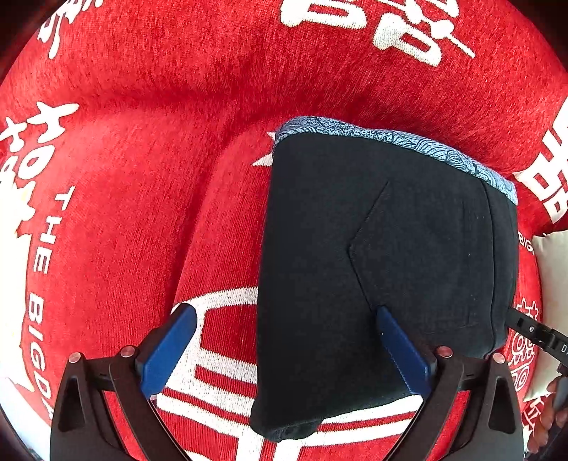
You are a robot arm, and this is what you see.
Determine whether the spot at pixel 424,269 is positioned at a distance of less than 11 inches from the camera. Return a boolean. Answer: True
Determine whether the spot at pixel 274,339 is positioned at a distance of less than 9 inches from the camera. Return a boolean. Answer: True
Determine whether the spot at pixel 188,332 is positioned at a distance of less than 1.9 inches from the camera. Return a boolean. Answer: False
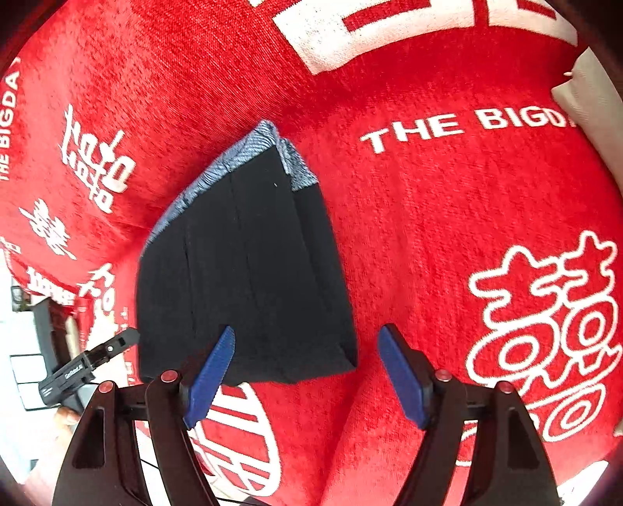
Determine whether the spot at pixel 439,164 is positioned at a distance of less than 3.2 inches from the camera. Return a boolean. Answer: False
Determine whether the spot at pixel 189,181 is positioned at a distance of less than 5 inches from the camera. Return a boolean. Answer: False
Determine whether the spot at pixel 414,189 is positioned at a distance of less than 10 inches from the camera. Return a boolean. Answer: True
